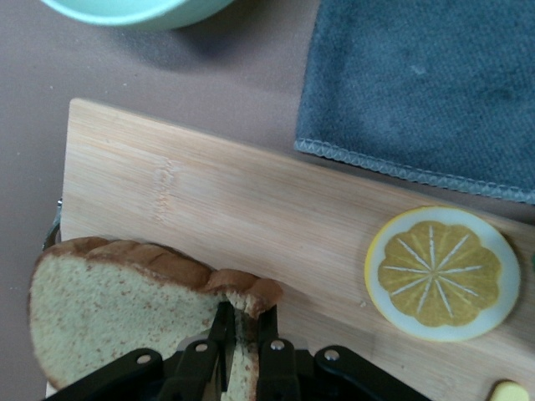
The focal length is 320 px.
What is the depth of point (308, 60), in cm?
14.2
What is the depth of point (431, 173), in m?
0.138
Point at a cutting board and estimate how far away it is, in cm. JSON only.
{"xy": [264, 213], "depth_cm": 15.7}
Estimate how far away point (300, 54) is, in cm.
14.9
